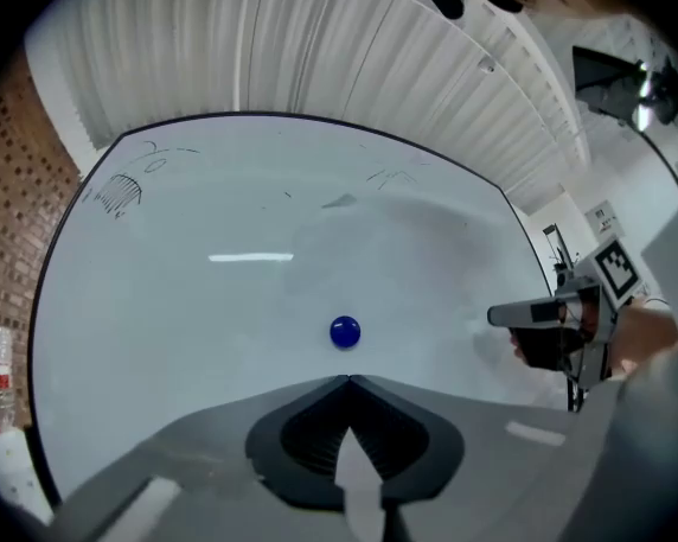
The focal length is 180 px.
> camera to the magnet at (345, 331) distance pls
0.16 meters.
> The spot at pixel (403, 306) vs the spot at pixel (267, 370), which is nearer the lens?
The spot at pixel (267, 370).
> closer one? the spot at pixel (409, 133) / the spot at pixel (194, 155)
The spot at pixel (194, 155).
> Roughly how far is the magnet at (345, 331) from the spot at pixel (267, 370) in the actual scene?
0.08 meters.
> What's the depth to the spot at pixel (326, 238)?
0.20 meters.
